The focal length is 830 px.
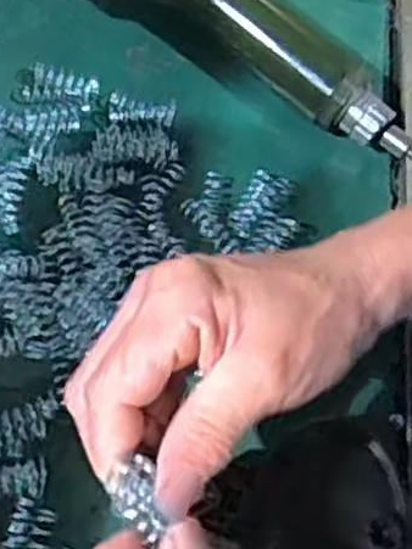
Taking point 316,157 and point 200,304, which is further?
point 316,157

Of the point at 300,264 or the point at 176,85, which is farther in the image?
the point at 176,85

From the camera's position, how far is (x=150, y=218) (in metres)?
0.431

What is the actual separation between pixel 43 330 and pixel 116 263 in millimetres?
48

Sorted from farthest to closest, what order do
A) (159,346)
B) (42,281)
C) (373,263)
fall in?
1. (42,281)
2. (373,263)
3. (159,346)

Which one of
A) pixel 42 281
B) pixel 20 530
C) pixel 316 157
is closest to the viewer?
pixel 20 530

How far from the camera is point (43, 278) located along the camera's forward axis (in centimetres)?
41.4

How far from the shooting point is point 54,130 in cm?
44.9

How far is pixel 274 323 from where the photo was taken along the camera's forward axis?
286 millimetres

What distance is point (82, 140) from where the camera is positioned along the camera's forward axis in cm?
44.8

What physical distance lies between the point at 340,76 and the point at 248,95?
0.054m

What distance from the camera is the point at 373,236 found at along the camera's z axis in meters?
0.316

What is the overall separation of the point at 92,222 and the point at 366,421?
0.165 m

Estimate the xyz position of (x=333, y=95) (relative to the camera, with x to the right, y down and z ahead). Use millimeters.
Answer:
(68, -96, 442)

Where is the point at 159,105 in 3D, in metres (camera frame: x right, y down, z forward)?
(-0.026, -0.095, 0.459)

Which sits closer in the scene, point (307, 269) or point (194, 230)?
point (307, 269)

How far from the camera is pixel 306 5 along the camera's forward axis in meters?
0.492

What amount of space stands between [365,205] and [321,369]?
0.188 m

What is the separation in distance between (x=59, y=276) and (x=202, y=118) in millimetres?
123

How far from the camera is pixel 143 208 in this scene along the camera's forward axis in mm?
434

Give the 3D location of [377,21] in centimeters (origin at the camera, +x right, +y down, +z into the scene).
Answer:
(10.4, -15.4, 49.8)

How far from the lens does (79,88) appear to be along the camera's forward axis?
0.461m

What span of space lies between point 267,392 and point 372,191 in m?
0.212
